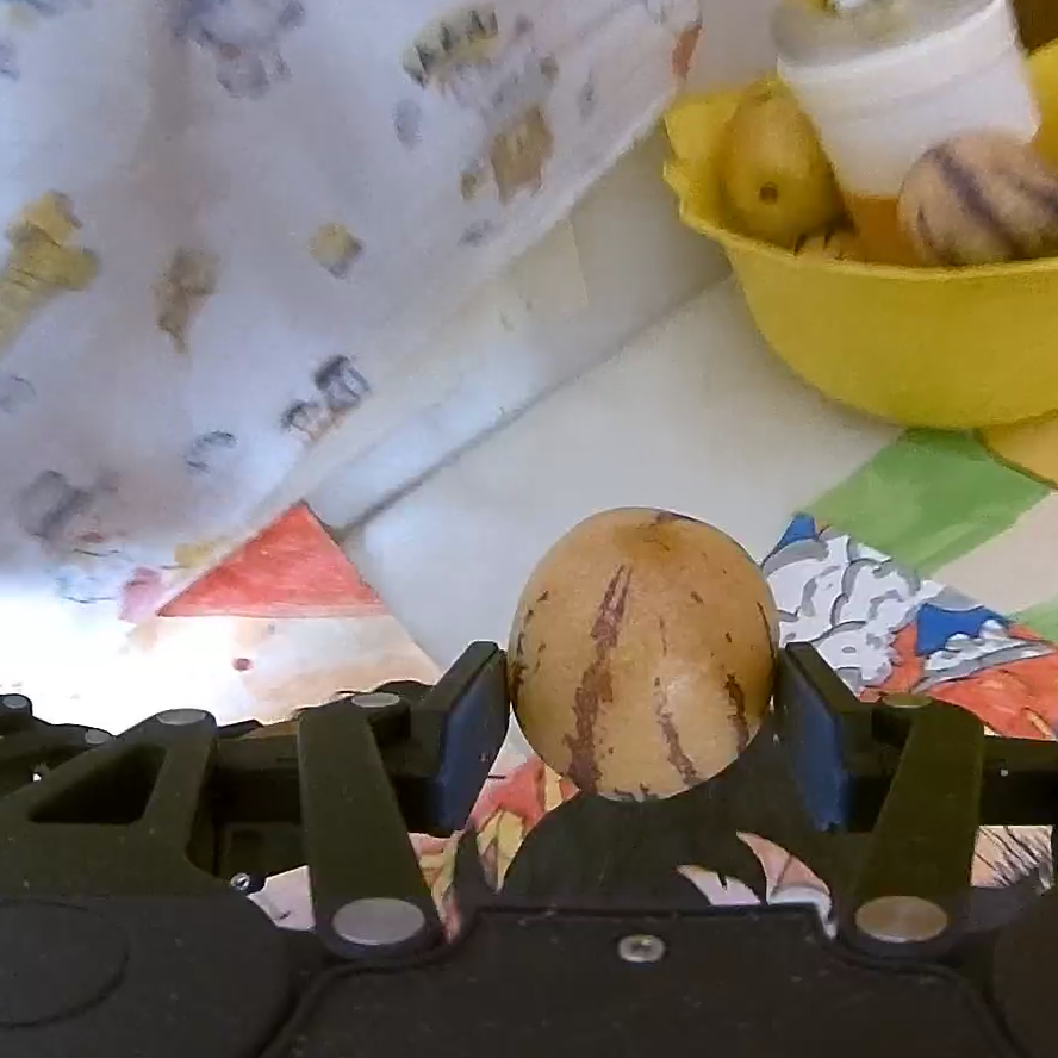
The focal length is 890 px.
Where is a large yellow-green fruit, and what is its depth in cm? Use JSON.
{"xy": [641, 663], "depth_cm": 12.3}
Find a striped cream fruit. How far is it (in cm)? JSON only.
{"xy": [985, 195], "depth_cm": 21.9}
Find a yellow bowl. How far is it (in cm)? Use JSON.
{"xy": [1012, 341], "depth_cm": 25.7}
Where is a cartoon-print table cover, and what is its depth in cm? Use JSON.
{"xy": [151, 12], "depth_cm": 20.3}
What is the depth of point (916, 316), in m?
0.25
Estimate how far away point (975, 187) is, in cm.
22.0
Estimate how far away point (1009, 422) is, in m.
0.32
